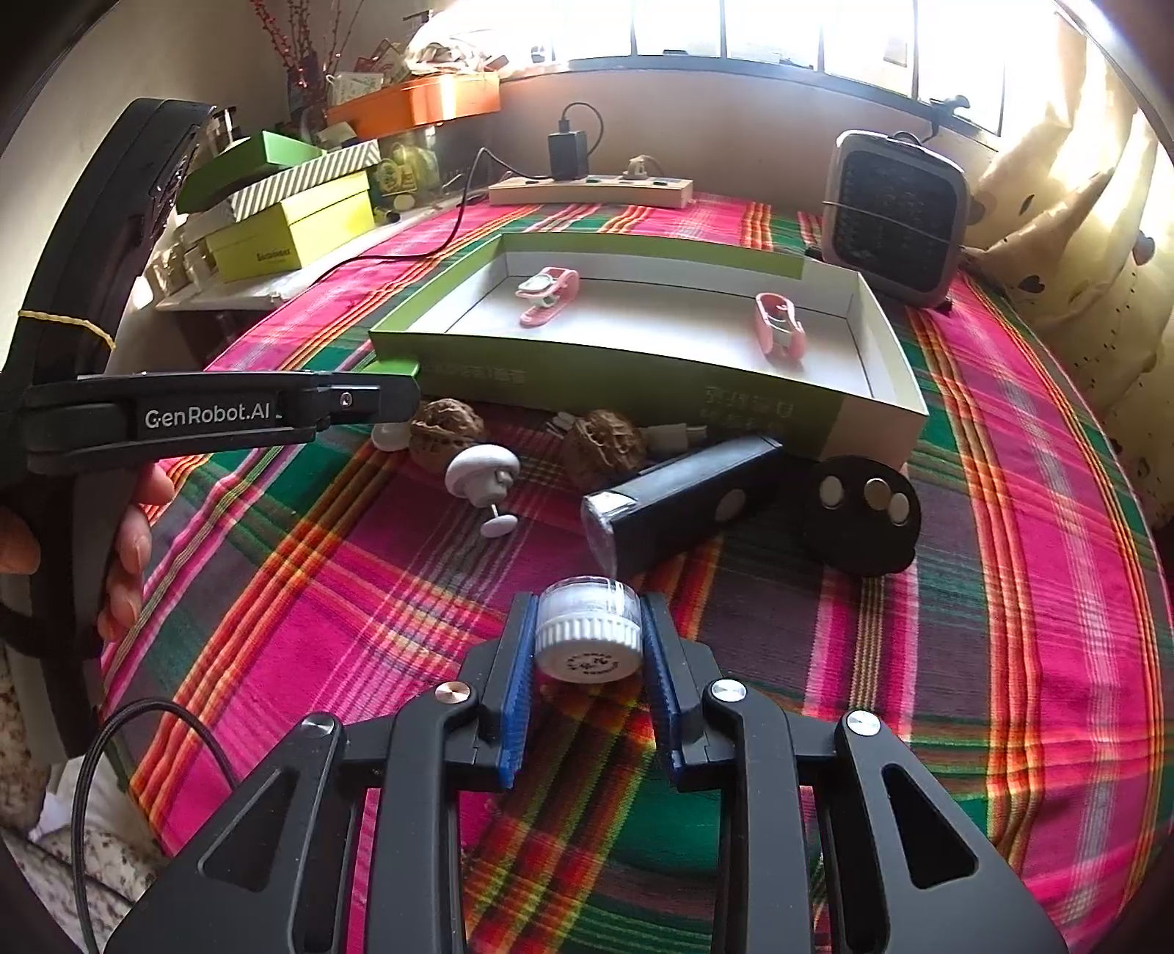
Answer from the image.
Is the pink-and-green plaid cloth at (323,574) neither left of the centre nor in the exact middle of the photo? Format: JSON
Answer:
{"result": "no"}
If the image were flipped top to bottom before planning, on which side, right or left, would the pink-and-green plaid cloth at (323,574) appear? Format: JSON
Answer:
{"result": "left"}
